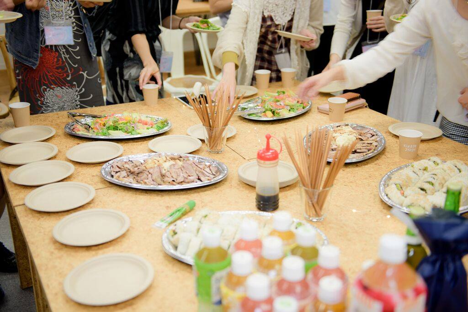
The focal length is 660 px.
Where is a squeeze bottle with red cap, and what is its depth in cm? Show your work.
Position in the image: (267, 178)
Endpoints: (267, 210), (268, 134)
Span in pixels = √((268 - 267)² + (210 - 134)²) = 76 px
Physical span ≈ 18.7 cm
Depth = focal length × physical span / span in pixels = 660 × 18.7 / 76 = 162.4 cm
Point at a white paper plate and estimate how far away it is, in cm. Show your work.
Position in the image: (109, 279)
Endpoints: (64, 288), (154, 270)
Span in pixels = √((154 - 64)² + (288 - 270)²) = 92 px
Physical span ≈ 19.1 cm
Depth = focal length × physical span / span in pixels = 660 × 19.1 / 92 = 137.0 cm
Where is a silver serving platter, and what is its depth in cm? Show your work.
Position in the image: (190, 260)
Endpoints: (162, 242), (319, 230)
Span in pixels = √((319 - 162)² + (242 - 230)²) = 157 px
Physical span ≈ 34.8 cm
Depth = focal length × physical span / span in pixels = 660 × 34.8 / 157 = 146.3 cm
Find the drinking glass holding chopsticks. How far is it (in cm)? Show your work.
Position in the image: (316, 170)
Endpoints: (315, 220), (317, 129)
Span in pixels = √((317 - 315)² + (220 - 129)²) = 91 px
Physical span ≈ 21.8 cm
Depth = focal length × physical span / span in pixels = 660 × 21.8 / 91 = 158.1 cm
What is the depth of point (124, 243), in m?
1.512
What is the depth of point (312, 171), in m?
1.546
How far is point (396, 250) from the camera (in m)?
1.042
